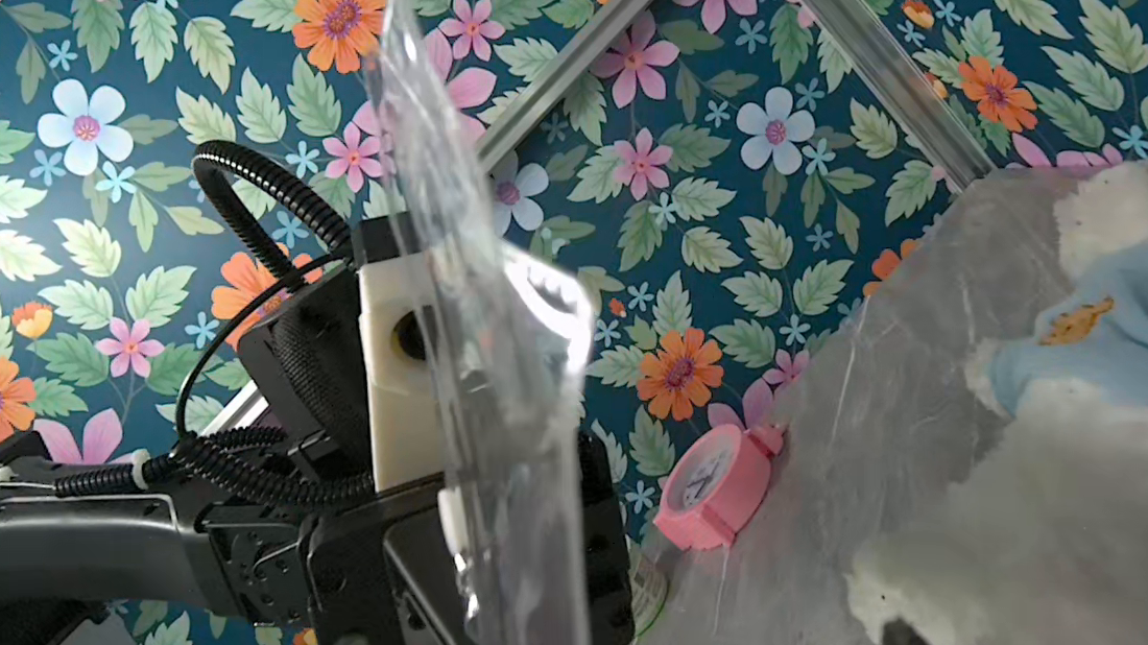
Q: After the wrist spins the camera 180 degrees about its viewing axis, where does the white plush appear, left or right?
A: left
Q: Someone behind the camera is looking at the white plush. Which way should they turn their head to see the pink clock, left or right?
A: left
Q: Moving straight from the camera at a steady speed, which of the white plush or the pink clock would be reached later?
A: the pink clock
